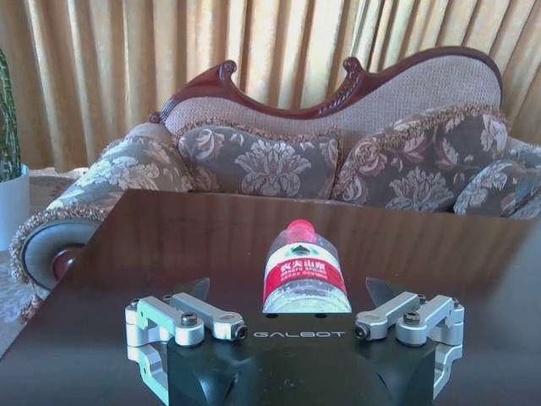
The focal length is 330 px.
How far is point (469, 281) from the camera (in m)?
0.363
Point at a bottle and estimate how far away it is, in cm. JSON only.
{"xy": [303, 272], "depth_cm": 24.7}
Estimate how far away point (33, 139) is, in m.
2.025
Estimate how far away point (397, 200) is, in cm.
142.6
